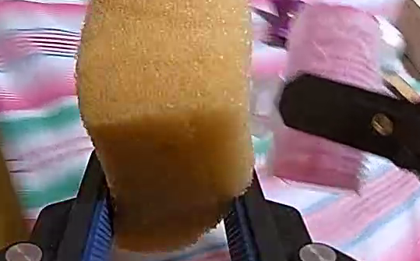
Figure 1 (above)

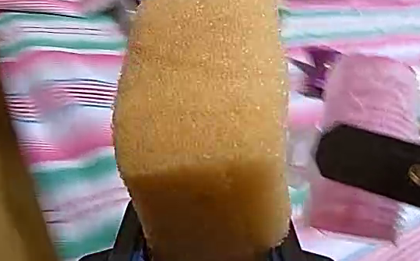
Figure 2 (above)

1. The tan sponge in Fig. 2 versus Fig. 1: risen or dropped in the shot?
Dropped.
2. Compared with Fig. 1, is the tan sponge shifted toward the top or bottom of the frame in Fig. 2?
Bottom.
